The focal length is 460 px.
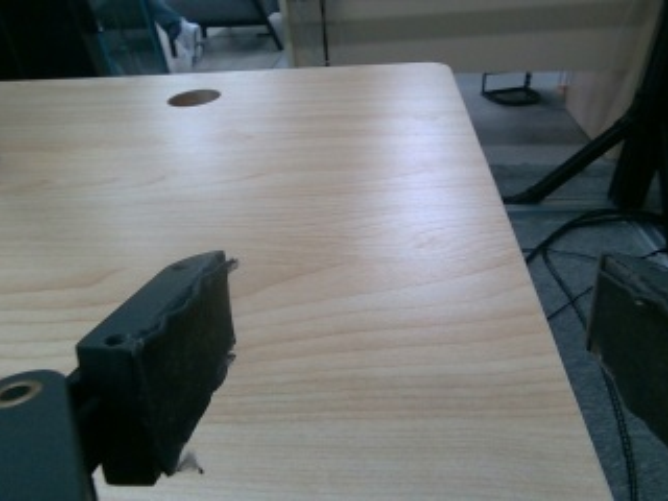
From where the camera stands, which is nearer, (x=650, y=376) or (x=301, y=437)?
(x=650, y=376)

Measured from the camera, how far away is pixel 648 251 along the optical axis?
45.66 inches

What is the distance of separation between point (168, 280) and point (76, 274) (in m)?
0.180

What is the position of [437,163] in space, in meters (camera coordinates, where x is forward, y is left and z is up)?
(0.296, -0.069, 0.057)

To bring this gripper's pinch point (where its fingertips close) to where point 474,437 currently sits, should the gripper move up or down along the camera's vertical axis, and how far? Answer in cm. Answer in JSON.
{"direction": "down", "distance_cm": 5.4}

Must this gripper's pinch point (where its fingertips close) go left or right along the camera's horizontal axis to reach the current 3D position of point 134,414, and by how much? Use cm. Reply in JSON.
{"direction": "left", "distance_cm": 4.7}

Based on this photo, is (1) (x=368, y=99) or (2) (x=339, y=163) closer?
(2) (x=339, y=163)

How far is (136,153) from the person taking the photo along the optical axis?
352 millimetres

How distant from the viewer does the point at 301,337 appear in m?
0.187

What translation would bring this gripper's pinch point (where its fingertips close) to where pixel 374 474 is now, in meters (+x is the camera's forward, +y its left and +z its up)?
(0.027, 0.006, -0.062)

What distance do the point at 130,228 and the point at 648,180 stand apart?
1439mm

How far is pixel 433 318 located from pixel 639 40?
1.641 m

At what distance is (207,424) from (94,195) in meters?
0.203

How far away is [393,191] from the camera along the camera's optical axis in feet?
0.896

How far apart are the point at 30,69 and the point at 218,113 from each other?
1288 millimetres

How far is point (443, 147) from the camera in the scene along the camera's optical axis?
1.030ft

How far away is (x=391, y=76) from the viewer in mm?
450

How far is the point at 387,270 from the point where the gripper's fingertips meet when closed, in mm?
104

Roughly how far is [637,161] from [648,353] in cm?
144.2

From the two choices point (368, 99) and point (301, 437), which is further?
point (368, 99)

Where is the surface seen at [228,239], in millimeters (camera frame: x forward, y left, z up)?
(248, 55, 6)

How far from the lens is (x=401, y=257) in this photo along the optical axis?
0.729 ft

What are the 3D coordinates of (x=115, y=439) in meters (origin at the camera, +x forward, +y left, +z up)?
(0.069, 0.032, -0.028)

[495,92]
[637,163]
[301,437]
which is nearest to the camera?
[301,437]

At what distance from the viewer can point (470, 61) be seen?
1.493m

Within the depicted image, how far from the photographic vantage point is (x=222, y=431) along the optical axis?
0.514 feet

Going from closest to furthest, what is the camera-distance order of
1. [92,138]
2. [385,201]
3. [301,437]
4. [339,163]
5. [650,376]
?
1. [650,376]
2. [301,437]
3. [385,201]
4. [339,163]
5. [92,138]
